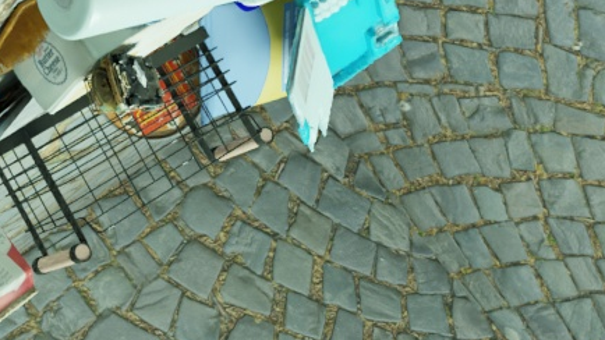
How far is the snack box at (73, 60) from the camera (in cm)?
111.6
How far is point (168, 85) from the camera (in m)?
1.34
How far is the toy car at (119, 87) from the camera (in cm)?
103.1
